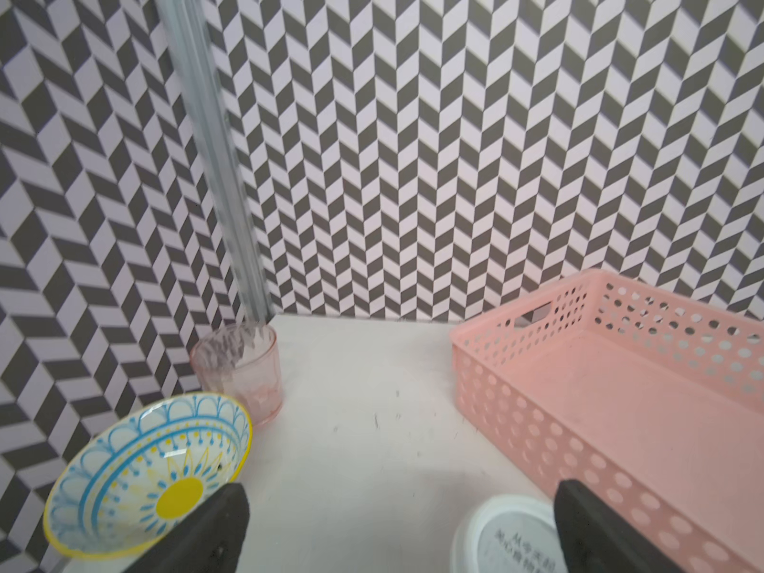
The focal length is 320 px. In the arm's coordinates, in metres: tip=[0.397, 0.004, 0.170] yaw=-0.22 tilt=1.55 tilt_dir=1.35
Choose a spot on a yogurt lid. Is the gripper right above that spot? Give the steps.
Yogurt lid: pixel (508, 537)
Going straight down, the gripper lands: below the picture
Error right in the picture ~ 0.062 m
Error up in the picture ~ 0.027 m
Picture right, in the arm's axes = (cos(yaw), sin(yaw)) = (cos(-0.22), sin(-0.22)) = (0.976, -0.218)
Picture up, in the arm's axes = (-sin(yaw), cos(yaw)) = (0.218, 0.976)
Move = error right * picture right + error up * picture up = 0.062 * (0.976, -0.218) + 0.027 * (0.218, 0.976) = (0.066, 0.013) m
New position = tip + move = (0.397, 0.004) + (0.066, 0.013) = (0.463, 0.017) m
Distance to move = sqrt(0.066**2 + 0.013**2) = 0.067 m
Lined up (within 0.02 m)? 0.067 >= 0.02, so no
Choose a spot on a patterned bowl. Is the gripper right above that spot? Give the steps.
Patterned bowl: pixel (147, 472)
Going straight down, the gripper lands: below the picture
Error right in the picture ~ -0.185 m
Error up in the picture ~ 0.101 m
Picture right, in the arm's axes = (cos(yaw), sin(yaw)) = (cos(-0.22), sin(-0.22)) = (0.976, -0.218)
Picture up, in the arm's axes = (-sin(yaw), cos(yaw)) = (0.218, 0.976)
Move = error right * picture right + error up * picture up = -0.185 * (0.976, -0.218) + 0.101 * (0.218, 0.976) = (-0.159, 0.139) m
New position = tip + move = (0.397, 0.004) + (-0.159, 0.139) = (0.238, 0.143) m
Distance to move = sqrt((-0.159)**2 + 0.139**2) = 0.211 m
Lined up (within 0.02 m)? 0.211 >= 0.02, so no
